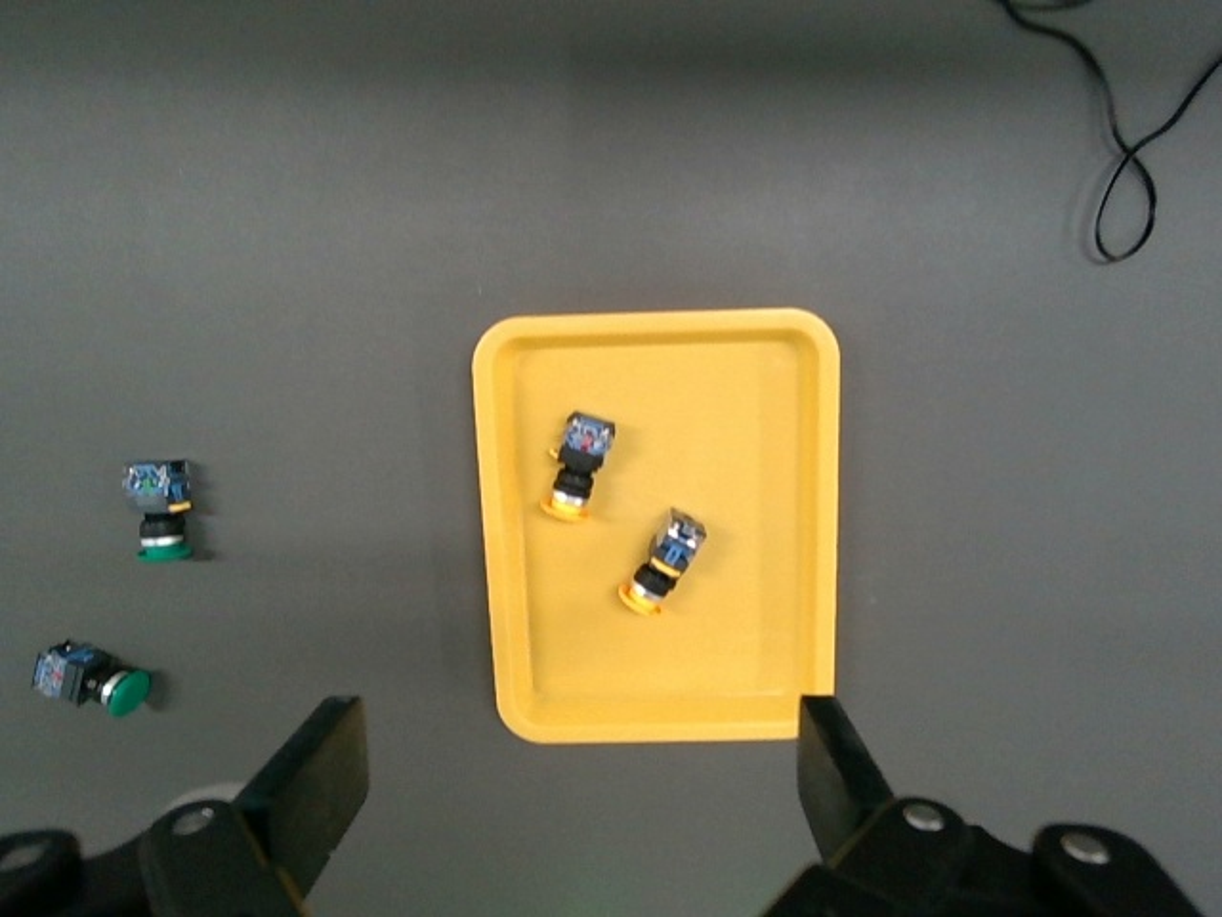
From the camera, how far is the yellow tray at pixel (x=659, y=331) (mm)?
535

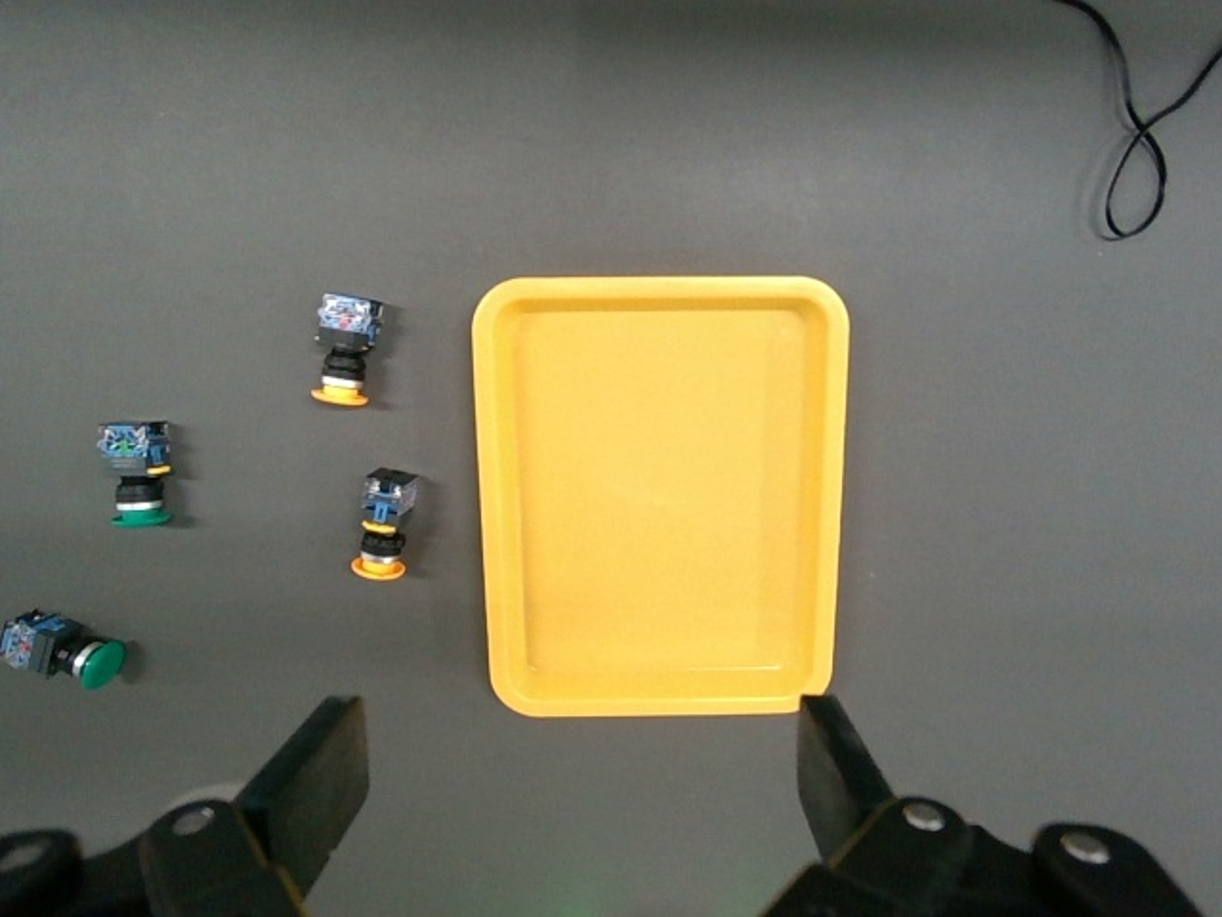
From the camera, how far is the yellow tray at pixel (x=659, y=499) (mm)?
569

